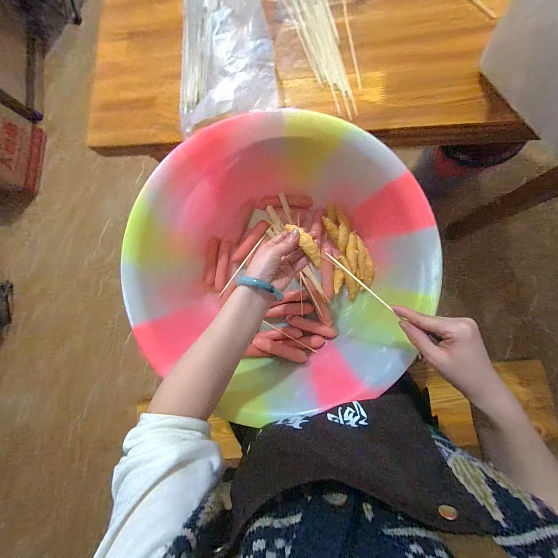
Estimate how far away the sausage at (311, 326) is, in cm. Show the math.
Opposite edges: (286, 318), (337, 334)
True span ≈ 10.7 cm
Apparent span = √((337 − 286)² + (334 − 318)²) = 53 px
Focal length ≈ 250 px
Depth = focal length × true span ÷ apparent span = 250 × 10.7 ÷ 53 = 50.5 cm
